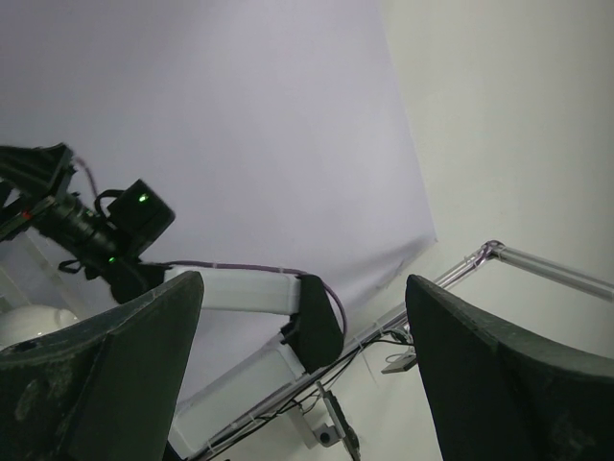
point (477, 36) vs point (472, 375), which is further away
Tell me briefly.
Checking point (477, 36) against point (472, 375), the farther from the camera turns out to be point (477, 36).

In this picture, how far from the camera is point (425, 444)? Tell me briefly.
Along the camera's viewing axis, point (425, 444) is 129.6 centimeters out.

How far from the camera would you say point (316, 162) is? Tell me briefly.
The estimated depth of point (316, 162) from the camera is 81.7 centimeters.

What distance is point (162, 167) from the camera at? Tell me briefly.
Point (162, 167) appears at a camera distance of 68.3 centimeters.

